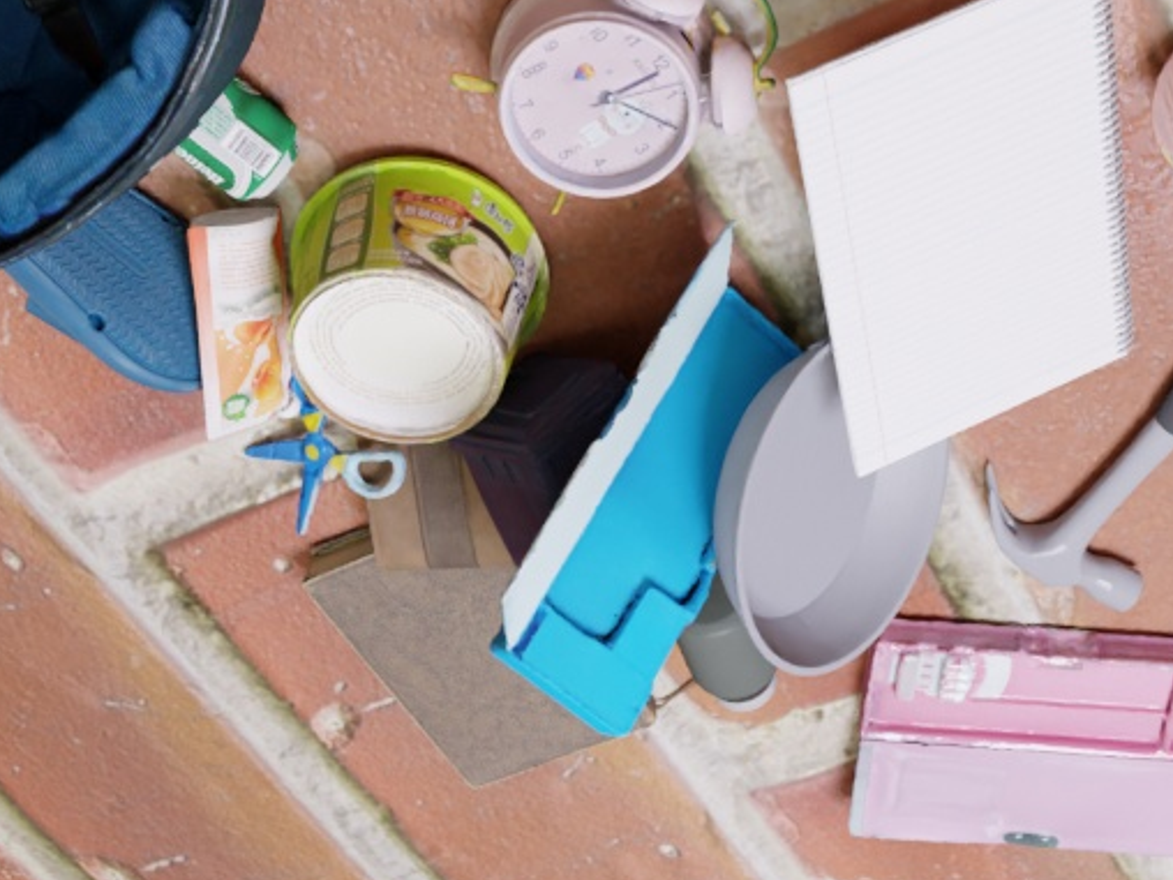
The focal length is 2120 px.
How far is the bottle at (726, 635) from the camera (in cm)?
132.1
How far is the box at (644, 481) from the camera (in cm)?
113.8
